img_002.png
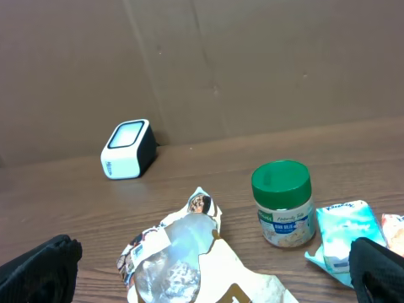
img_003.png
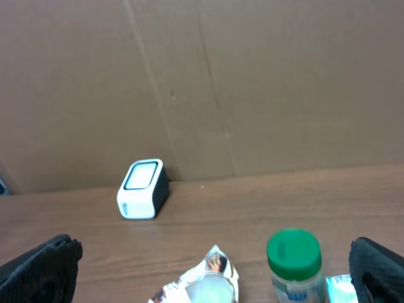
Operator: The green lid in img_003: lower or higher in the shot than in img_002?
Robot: Lower.
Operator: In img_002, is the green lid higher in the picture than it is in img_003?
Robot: Yes.
